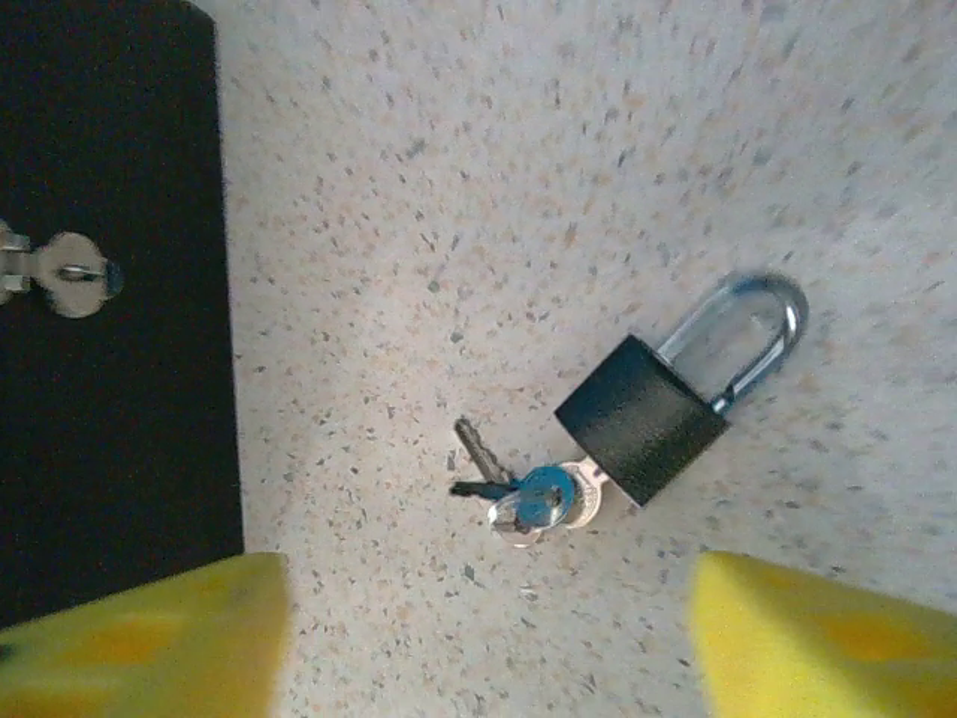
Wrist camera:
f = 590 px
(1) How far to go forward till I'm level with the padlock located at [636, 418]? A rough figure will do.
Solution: 5 centimeters
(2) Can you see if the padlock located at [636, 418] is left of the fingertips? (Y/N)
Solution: N
